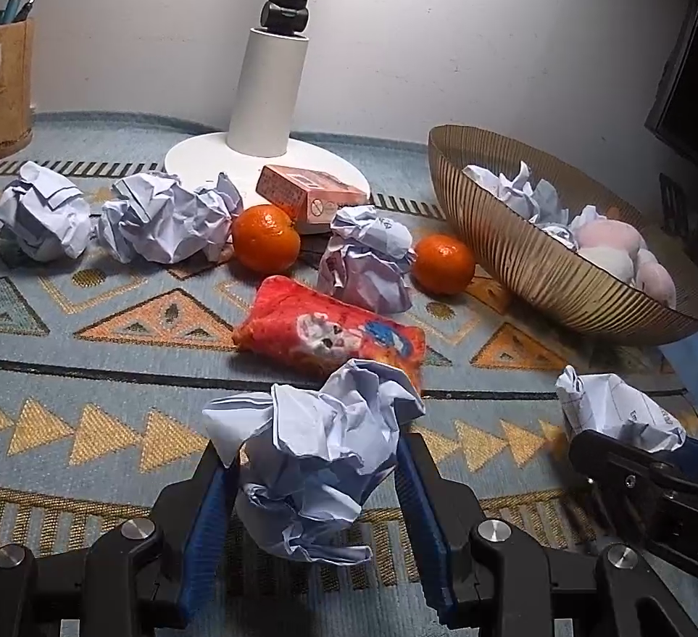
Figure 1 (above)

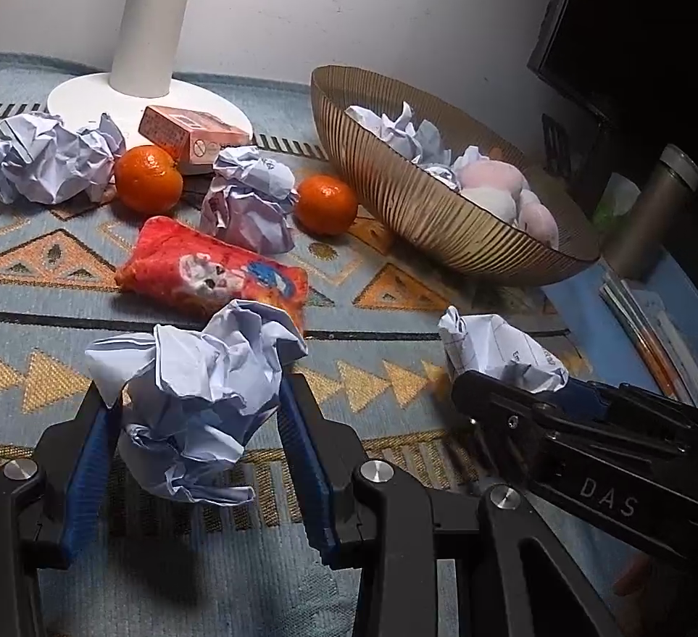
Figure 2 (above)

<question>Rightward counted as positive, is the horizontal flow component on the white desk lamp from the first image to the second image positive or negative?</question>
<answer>negative</answer>
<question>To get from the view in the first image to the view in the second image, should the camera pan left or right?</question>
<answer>right</answer>
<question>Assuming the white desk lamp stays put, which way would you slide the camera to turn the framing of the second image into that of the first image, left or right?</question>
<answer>left</answer>
